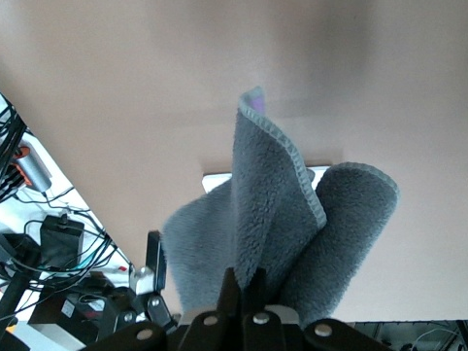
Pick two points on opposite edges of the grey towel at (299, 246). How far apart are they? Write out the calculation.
Real size ≈ 7.5 cm
Endpoints: (210, 192), (350, 277)
Size in pixels = √((350 − 210)² + (277 − 192)²) = 164 px
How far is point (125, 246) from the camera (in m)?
0.86
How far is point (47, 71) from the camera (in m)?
0.52
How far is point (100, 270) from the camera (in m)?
0.98
